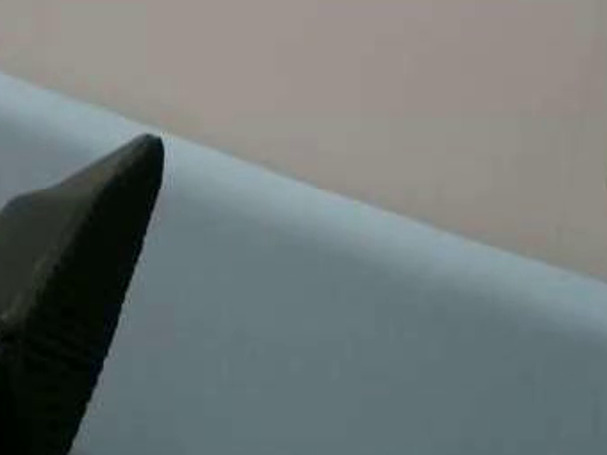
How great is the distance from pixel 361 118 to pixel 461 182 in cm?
16.4

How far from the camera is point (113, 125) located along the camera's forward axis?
88.8 cm

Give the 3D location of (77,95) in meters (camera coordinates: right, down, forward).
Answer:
(-0.391, -0.174, 1.018)

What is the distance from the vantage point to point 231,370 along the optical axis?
808 millimetres

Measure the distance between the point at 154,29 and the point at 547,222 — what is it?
0.656 meters

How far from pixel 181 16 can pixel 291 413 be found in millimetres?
501

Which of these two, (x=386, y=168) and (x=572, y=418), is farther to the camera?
(x=386, y=168)

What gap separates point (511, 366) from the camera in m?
0.685

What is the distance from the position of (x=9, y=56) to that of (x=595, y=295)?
1.004 metres

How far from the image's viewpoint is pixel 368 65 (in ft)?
2.769

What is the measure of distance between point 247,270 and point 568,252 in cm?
44.3

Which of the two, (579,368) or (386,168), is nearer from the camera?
(579,368)

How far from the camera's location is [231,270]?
79.8 cm

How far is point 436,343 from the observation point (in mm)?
712

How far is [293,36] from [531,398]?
508 mm

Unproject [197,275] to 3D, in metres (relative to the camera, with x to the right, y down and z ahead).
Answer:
(-0.144, 0.048, 0.815)

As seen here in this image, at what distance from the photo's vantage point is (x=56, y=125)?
2.911ft

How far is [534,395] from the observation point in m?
0.678

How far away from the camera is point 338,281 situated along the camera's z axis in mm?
749

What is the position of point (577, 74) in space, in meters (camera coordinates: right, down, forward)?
(0.374, -0.156, 0.751)
